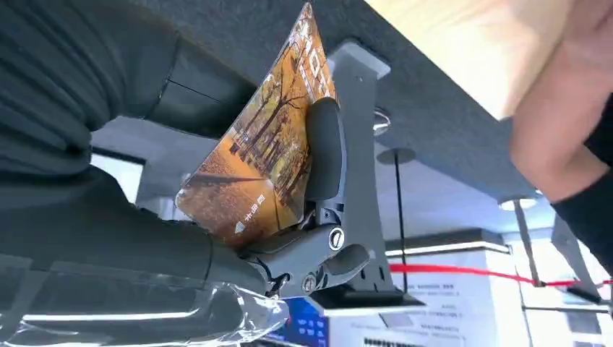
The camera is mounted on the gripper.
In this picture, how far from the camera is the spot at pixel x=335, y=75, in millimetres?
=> Looks like 1373 millimetres.
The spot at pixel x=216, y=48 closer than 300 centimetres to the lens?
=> Yes.
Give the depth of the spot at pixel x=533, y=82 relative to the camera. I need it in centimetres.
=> The depth is 39.2 centimetres.
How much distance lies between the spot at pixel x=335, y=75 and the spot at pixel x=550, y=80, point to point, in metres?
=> They're about 1.071 metres apart.
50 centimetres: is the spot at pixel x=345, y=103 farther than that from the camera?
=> Yes.
